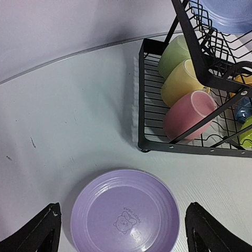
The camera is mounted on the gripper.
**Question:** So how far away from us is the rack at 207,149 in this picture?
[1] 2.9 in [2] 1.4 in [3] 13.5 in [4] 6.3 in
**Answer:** 3

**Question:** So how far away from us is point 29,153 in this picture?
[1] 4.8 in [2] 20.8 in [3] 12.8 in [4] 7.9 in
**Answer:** 3

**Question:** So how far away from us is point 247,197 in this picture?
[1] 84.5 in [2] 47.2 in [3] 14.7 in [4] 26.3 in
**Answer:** 3

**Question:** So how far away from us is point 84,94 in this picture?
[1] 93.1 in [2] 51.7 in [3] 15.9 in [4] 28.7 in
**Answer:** 3

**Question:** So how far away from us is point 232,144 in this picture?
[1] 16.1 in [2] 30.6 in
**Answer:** 1

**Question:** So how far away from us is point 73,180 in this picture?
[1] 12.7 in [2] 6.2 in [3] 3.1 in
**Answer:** 1

